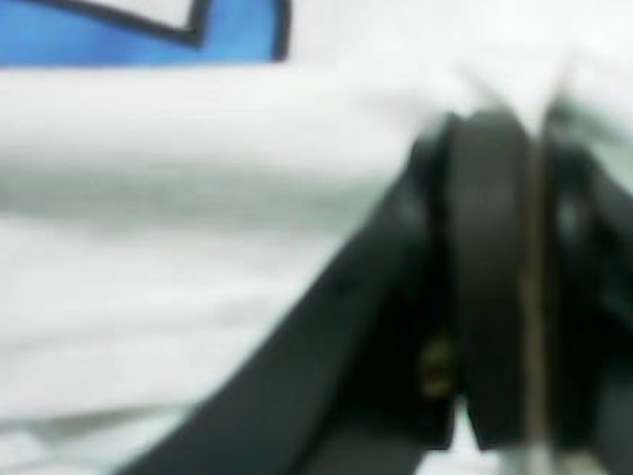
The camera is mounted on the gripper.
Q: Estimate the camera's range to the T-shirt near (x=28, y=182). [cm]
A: 15.0 cm
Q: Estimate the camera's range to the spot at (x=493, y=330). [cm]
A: 9.5 cm
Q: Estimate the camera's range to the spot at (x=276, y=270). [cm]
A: 14.8 cm
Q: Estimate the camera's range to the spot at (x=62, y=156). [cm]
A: 14.7 cm
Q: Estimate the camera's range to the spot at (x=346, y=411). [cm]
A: 7.5 cm
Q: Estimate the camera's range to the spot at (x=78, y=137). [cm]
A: 14.6 cm
